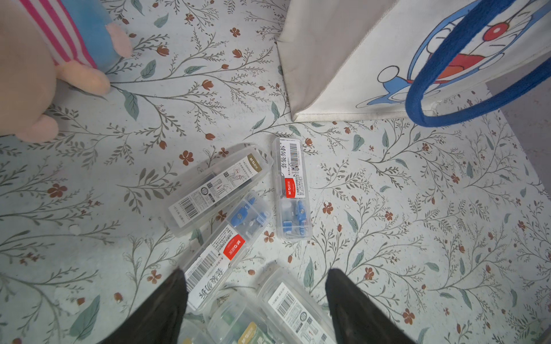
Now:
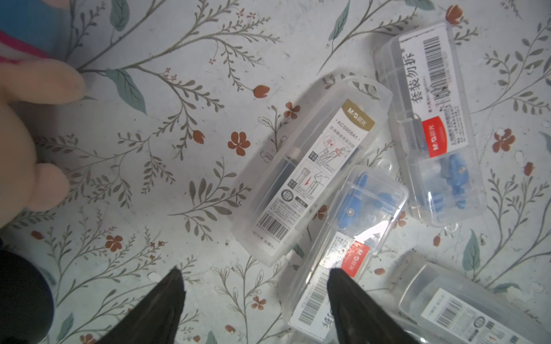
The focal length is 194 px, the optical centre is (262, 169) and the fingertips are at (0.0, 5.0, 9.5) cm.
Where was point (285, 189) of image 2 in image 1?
[204, 187]
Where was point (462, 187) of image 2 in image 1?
[302, 222]
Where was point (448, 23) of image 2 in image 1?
[305, 143]
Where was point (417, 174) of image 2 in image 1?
[280, 206]
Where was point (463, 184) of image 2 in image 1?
[303, 220]
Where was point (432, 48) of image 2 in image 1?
[293, 147]
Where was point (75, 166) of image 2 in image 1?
[63, 129]
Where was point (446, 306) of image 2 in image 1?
[284, 297]
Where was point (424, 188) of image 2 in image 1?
[283, 215]
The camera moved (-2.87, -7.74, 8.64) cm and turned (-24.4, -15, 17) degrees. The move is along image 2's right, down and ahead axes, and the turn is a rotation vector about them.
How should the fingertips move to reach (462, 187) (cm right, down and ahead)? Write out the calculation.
In image 1: (302, 222)
Lens distortion: small
Corrected for the turn = (302, 222) rotated by (24.4, 15, -17) degrees = (361, 116)
Parallax in x = 361 − 462 = -101 px
Pixels from centre = 361 − 262 = 99 px
Depth = (focal length × move right − pixels from centre × move ahead) / parallax = (194 × (-2.87) − 99 × 8.64) / (-101) = (-556.78 − 855.36) / (-101) = -1412.14 / (-101) = 14.0 cm
Right of the camera ≈ 14.6 cm
Down from the camera ≈ 1.2 cm
From the fingertips = (right, down, depth) − fingertips = (14.6, 1.2, 14.0) − (0.0, 5.0, 9.5) = (14.6, -3.8, 4.5) cm
If I closed now, would that point be between the fingertips? no
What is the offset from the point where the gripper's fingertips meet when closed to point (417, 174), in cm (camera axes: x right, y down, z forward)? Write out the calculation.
In image 1: (280, 206)
Lens distortion: small
Corrected for the turn = (280, 206) rotated by (24.4, 15, -17) degrees = (333, 107)
Parallax in x = 333 − 417 = -84 px
Pixels from centre = 333 − 262 = 71 px
Depth = (focal length × move right − pixels from centre × move ahead) / parallax = (194 × (-2.87) − 71 × 8.64) / (-84) = (-556.78 − 613.44) / (-84) = -1170.22 / (-84) = 13.9 cm
Right of the camera = (x − centre x) × depth / focal length = (417 − 262) × 13.9 / 194 = 11.1 cm
Down from the camera = (y − centre y) × depth / focal length = (174 − 169) × 13.9 / 194 = 0.4 cm
From the fingertips = (right, down, depth) − fingertips = (11.1, 0.4, 13.9) − (0.0, 5.0, 9.5) = (11.1, -4.6, 4.4) cm
If I closed now, would that point be between the fingertips? no
